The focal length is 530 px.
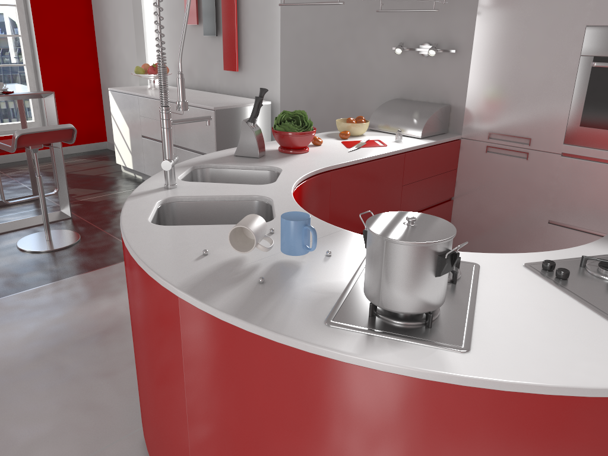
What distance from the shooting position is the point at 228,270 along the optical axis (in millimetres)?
1362

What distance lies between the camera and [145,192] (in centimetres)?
200

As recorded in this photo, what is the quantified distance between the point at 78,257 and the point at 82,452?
6.18 ft

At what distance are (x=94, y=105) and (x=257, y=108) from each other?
15.5 ft

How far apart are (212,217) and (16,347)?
4.40ft

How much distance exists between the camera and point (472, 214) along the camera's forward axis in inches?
131

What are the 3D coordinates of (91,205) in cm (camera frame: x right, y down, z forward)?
(-185, -19, 459)

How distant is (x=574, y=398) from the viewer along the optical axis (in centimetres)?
95

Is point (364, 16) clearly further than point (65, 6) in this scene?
No

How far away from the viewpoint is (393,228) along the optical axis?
1.09 metres

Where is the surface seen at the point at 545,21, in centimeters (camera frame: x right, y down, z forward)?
(127, -108, 276)

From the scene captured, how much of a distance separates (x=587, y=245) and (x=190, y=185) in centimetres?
141

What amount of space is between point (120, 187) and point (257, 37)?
6.42 feet

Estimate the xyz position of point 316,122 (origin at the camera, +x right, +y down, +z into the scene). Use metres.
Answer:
(0.10, -0.82, 4.08)

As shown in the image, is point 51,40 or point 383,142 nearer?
point 383,142

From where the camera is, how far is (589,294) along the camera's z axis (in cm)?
126

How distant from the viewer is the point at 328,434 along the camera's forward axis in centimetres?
110

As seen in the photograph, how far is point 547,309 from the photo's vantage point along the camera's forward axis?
120 cm

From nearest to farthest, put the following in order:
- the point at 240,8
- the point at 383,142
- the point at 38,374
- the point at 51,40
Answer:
the point at 38,374
the point at 383,142
the point at 240,8
the point at 51,40

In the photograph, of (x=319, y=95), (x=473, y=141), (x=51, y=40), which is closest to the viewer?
(x=473, y=141)

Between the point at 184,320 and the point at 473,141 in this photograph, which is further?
the point at 473,141

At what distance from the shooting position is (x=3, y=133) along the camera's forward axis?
19.6ft

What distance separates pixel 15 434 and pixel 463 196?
268 centimetres
